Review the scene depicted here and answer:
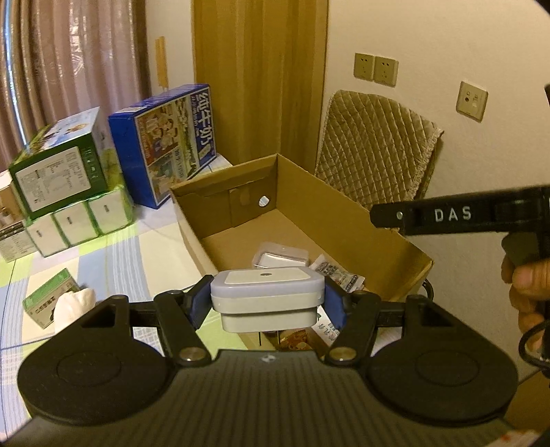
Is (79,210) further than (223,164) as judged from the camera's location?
No

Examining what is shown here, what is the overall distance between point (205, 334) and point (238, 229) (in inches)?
8.68

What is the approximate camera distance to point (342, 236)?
40.2 centimetres

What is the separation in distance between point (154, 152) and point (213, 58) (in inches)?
13.52

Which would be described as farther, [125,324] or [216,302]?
[216,302]

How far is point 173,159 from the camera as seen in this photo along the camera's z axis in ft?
1.848

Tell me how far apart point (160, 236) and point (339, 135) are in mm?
667

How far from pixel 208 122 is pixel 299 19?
1.591 ft

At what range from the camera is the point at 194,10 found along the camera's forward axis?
495 mm

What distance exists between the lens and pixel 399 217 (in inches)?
6.07

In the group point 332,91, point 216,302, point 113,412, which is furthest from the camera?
point 332,91

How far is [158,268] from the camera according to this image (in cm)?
42.1

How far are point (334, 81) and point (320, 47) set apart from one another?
0.461ft

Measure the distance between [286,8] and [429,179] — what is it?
2.321ft

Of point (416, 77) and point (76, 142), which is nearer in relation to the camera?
point (76, 142)

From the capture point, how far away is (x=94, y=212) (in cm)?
44.0

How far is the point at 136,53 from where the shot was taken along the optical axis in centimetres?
103.0

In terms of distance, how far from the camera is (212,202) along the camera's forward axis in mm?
445

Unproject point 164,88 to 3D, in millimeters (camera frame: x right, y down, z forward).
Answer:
(-430, -536, 896)

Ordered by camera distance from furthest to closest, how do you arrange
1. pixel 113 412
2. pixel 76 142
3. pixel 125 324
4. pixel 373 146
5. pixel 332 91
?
pixel 332 91 → pixel 373 146 → pixel 76 142 → pixel 125 324 → pixel 113 412

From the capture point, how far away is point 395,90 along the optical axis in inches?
25.74

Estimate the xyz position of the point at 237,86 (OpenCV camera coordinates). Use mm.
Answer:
(-96, -401, 702)

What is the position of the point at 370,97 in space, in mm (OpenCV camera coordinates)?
(318, -381, 697)
